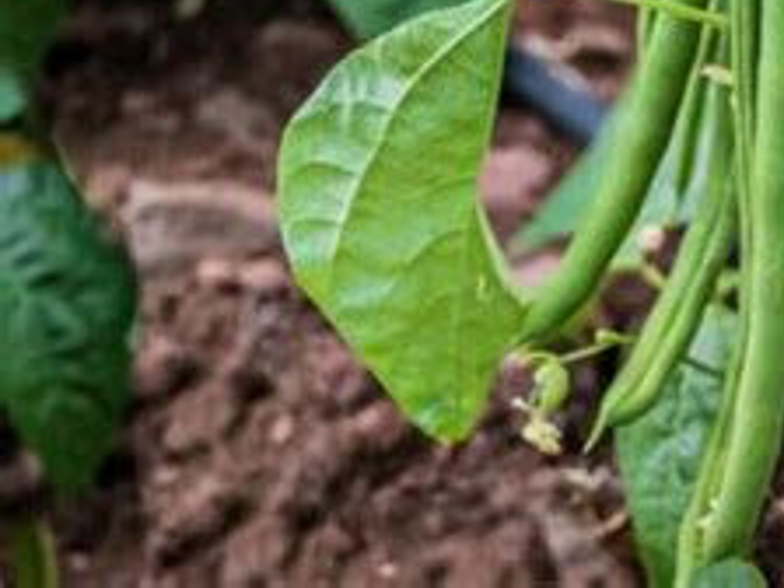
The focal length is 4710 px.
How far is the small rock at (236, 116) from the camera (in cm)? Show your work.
Opposite edges: (197, 102), (276, 143)
Physical span ≈ 2.6 cm
Apparent span = √((276 - 197)² + (143 - 102)²) = 89 px
Distance = focal length × physical span / apparent span = 4710 × 2.6 / 89 = 137.6 cm
